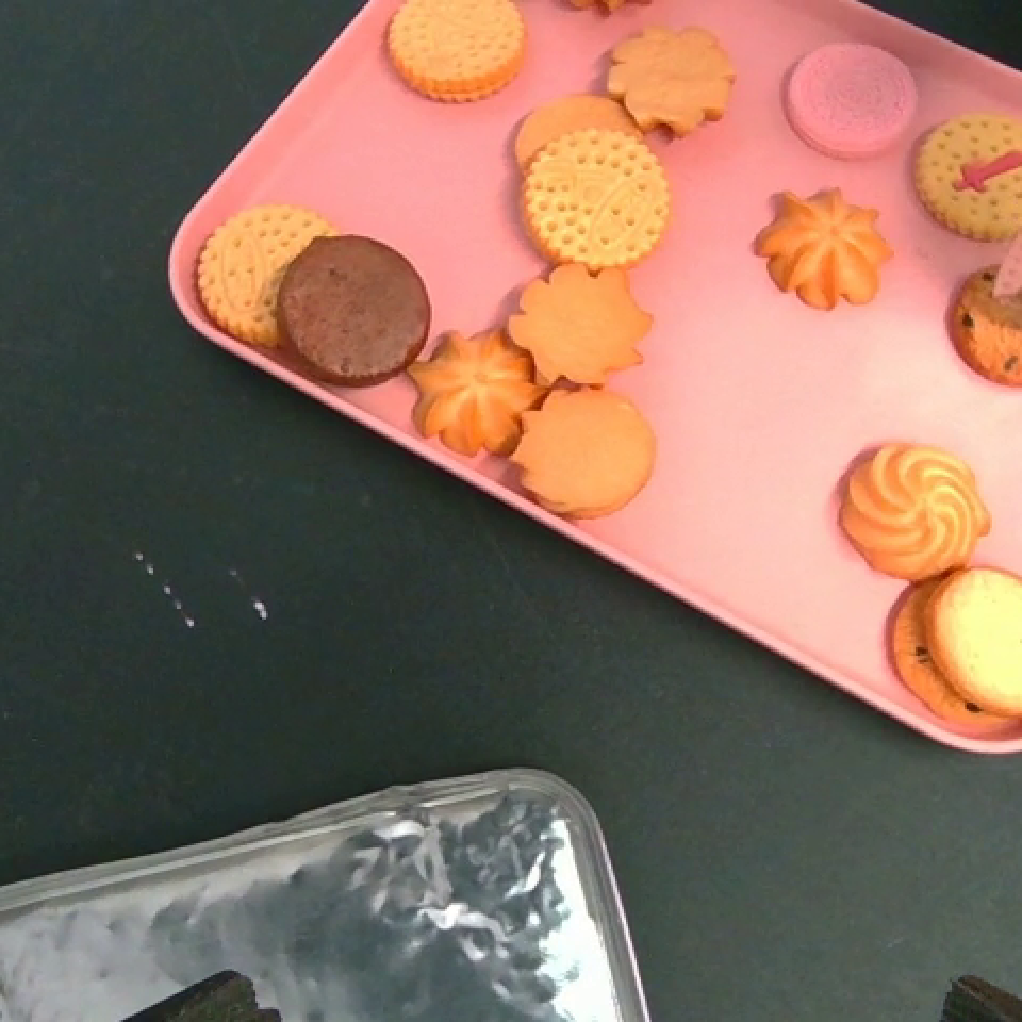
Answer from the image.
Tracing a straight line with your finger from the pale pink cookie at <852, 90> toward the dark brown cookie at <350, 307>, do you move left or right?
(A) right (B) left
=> B
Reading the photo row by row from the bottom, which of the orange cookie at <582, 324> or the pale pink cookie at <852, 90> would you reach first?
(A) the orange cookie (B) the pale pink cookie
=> A
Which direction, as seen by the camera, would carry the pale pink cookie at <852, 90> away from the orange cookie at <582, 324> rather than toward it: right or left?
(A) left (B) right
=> B
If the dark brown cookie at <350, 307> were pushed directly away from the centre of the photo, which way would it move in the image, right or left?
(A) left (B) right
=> A
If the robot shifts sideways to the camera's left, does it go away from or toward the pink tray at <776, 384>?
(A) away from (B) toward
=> A
